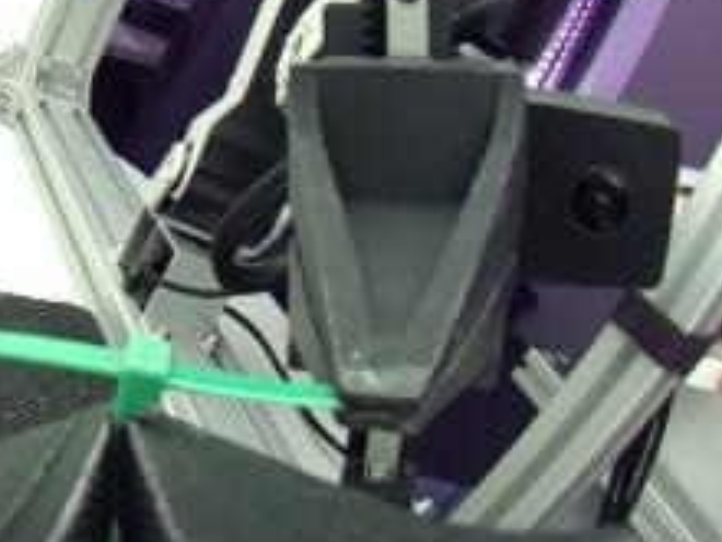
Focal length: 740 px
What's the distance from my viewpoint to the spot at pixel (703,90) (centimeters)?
~268.1 cm
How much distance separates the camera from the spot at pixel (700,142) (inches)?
~103.1 in
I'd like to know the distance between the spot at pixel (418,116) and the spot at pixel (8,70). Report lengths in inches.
~27.9 in
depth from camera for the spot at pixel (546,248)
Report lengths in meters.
~0.192 m
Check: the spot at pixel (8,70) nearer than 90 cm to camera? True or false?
true
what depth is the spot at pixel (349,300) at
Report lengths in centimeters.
~10.5 cm
